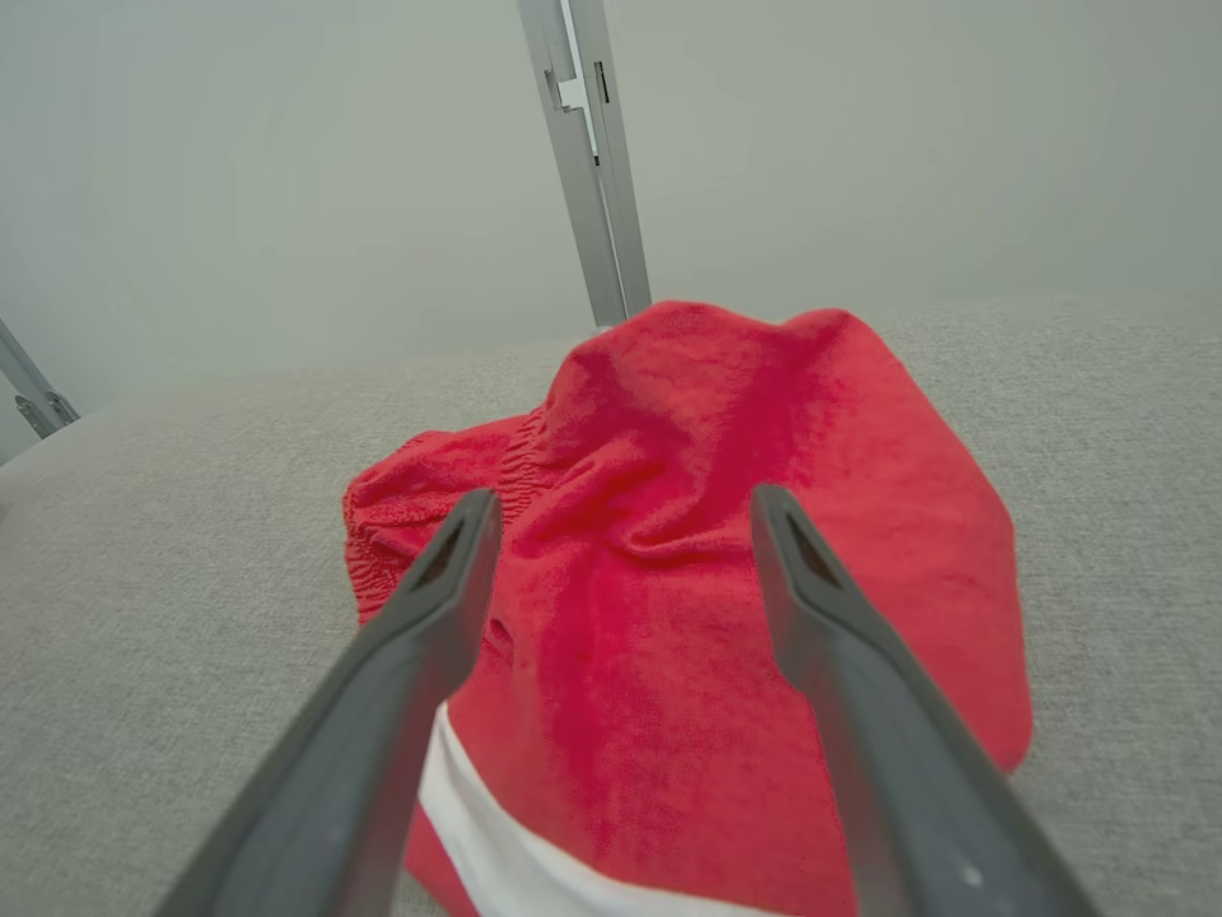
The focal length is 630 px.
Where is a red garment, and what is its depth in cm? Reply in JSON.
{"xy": [633, 724], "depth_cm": 13.6}
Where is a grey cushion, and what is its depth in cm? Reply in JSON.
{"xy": [22, 753], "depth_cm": 21.8}
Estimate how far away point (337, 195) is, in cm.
71.4
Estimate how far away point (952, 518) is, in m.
0.144
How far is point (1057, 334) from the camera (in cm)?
30.1
